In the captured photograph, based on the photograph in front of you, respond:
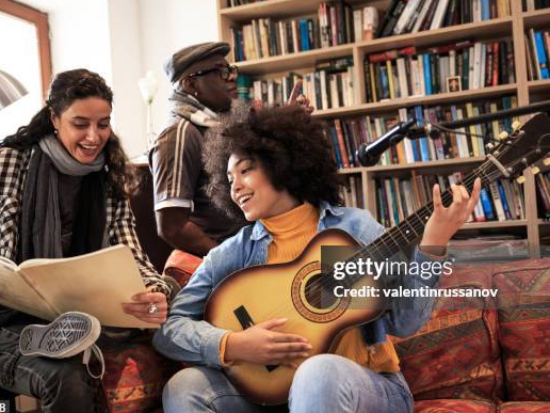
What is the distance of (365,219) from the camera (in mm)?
1443

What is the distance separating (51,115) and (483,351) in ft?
4.39

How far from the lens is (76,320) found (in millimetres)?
1310

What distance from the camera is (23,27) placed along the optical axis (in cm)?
348

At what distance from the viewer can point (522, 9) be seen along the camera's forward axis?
2988mm

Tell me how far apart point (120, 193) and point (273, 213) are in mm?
530

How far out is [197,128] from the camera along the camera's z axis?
81.2 inches

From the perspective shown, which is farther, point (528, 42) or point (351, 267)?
point (528, 42)

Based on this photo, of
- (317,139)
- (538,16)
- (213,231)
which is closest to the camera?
(317,139)

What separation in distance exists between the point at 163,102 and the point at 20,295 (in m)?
2.67

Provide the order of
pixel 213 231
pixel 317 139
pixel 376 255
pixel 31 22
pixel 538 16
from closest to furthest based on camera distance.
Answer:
pixel 376 255 < pixel 317 139 < pixel 213 231 < pixel 538 16 < pixel 31 22

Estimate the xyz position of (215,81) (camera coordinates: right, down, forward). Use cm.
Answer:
(-22, -45, 224)

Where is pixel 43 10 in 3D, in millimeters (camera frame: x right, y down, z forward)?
(-1364, -1154, 3594)

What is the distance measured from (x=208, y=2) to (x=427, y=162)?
172 cm

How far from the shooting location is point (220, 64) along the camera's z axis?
7.35ft

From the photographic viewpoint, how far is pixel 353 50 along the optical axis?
3232 mm

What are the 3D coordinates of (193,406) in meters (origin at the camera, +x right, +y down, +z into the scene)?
(-0.18, 0.43, 1.33)

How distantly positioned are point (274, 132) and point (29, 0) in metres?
2.54

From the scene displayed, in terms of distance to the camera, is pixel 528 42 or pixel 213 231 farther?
pixel 528 42

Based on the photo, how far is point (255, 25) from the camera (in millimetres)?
3517

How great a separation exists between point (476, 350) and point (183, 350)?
759 millimetres

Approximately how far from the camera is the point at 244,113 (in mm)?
1609

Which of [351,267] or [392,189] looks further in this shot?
[392,189]
